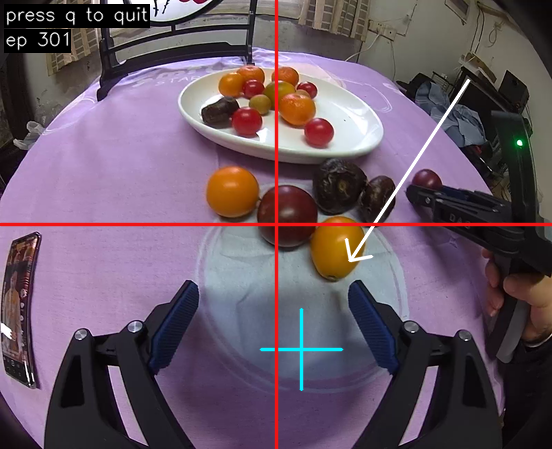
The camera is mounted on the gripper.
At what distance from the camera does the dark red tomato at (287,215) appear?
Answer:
130 millimeters
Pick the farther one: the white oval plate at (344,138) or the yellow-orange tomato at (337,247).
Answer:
the white oval plate
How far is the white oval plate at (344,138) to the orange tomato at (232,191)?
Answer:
172 millimeters
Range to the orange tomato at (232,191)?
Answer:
139 millimeters
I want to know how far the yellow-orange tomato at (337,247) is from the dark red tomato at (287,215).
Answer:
36 millimeters
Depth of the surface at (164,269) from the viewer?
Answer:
131 millimeters
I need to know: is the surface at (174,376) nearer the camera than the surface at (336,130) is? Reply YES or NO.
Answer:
YES
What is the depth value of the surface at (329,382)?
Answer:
102 millimeters
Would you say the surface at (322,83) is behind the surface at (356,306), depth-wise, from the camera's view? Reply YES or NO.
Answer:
YES
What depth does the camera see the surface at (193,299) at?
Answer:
106 millimeters
